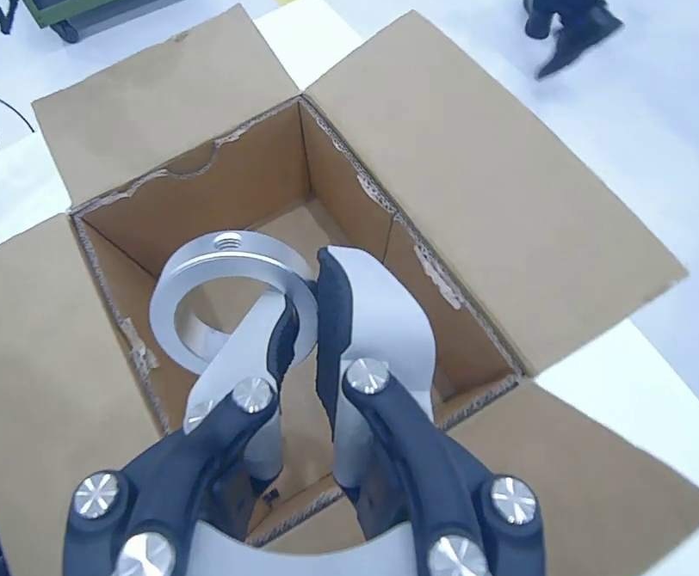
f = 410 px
Q1. Estimate the camera's range to pixel (629, 415). Roughly is fine. Spell it out.
A1. forty-two centimetres

Q2. Could you check which is nearer to the camera, pixel (472, 185) or pixel (257, 117)?
A2. pixel (472, 185)

Q3. What is the Euclidean distance between pixel (698, 186) and pixel (472, 185)? Roughly is fine. Spell it out.
A3. one hundred thirty-six centimetres

Q4. dist pixel (369, 306) to pixel (153, 250)? Roughly is fine. Spell it out.
A4. thirty-nine centimetres

